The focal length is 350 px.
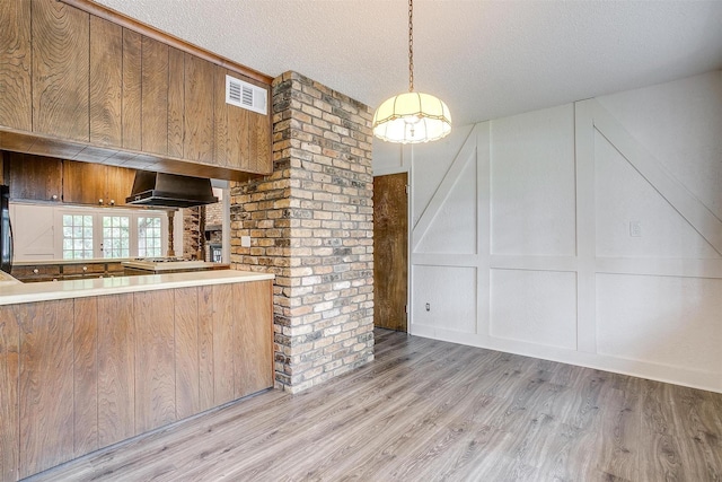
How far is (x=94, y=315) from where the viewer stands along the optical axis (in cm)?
193

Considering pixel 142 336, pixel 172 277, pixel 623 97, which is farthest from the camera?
pixel 623 97

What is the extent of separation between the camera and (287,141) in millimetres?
2734

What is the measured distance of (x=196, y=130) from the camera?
240 cm

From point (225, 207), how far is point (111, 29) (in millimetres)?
2310

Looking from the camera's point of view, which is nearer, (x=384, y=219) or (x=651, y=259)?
(x=651, y=259)

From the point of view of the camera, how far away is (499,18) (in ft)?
6.78

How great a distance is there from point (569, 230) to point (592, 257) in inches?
12.3

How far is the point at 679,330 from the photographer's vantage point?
2.85 m

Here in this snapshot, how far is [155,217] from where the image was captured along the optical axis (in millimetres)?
7203

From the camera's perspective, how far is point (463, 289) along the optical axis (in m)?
3.99

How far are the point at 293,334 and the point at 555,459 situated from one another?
71.2 inches

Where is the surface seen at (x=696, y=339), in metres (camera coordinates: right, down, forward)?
(2.65, 0.77, 2.79)

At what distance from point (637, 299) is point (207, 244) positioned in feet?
20.7

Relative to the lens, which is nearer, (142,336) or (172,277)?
(142,336)

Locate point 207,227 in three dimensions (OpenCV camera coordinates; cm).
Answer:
(-286, -25, 658)

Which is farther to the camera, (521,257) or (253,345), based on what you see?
(521,257)

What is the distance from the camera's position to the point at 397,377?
118 inches

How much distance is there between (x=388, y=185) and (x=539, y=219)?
1.88 metres

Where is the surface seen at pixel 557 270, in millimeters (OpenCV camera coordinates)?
(1884, 281, 3387)

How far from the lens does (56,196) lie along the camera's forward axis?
180 inches

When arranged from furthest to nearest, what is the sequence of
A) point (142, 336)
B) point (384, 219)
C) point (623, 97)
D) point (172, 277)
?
point (384, 219)
point (623, 97)
point (172, 277)
point (142, 336)

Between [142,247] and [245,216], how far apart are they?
5.20 m
